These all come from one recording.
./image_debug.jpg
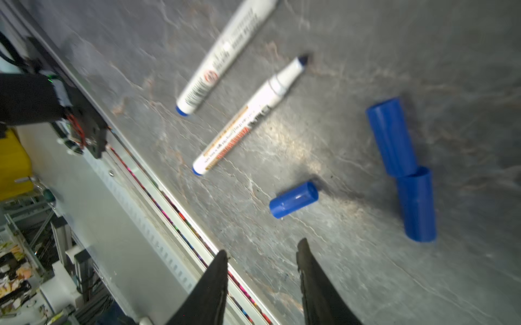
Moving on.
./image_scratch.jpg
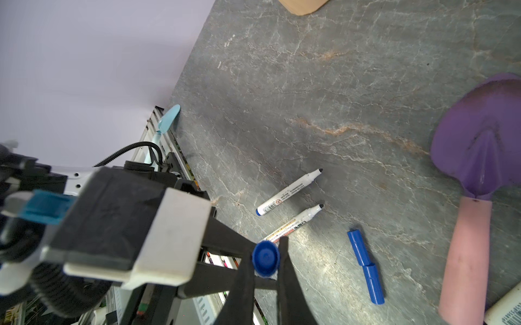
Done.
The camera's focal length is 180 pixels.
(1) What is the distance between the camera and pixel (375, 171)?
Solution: 8.5 inches
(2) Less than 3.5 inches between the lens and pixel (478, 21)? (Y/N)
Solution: N
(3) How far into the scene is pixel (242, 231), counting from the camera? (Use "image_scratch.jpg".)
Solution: 12.6 inches
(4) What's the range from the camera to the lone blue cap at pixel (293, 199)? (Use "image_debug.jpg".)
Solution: 4.8 inches
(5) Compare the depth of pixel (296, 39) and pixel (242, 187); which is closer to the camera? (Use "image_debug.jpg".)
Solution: pixel (296, 39)
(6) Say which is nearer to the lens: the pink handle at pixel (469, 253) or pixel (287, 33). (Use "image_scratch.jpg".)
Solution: the pink handle at pixel (469, 253)
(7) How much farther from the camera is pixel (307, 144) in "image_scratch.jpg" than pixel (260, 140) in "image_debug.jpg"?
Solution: 5.4 inches
